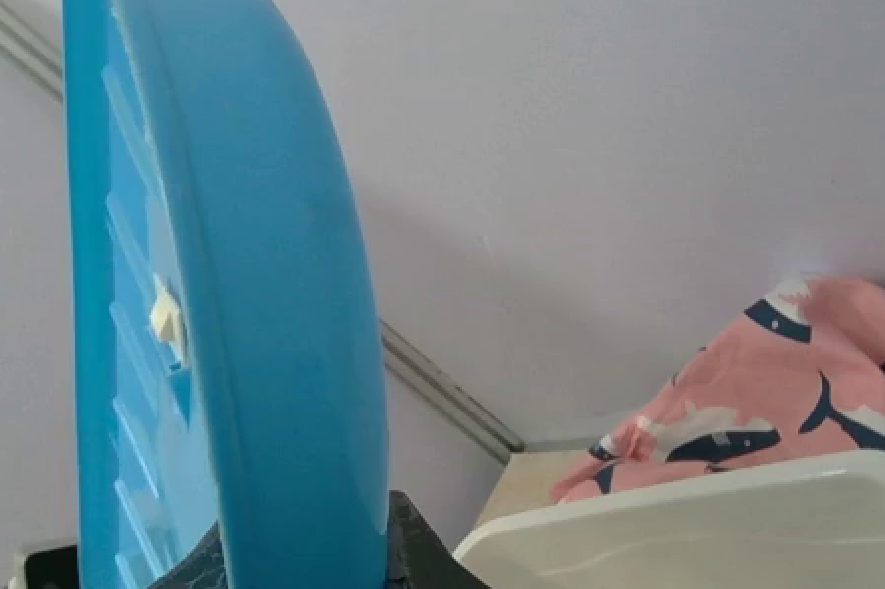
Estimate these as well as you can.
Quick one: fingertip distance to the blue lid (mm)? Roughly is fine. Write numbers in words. sixty-six millimetres
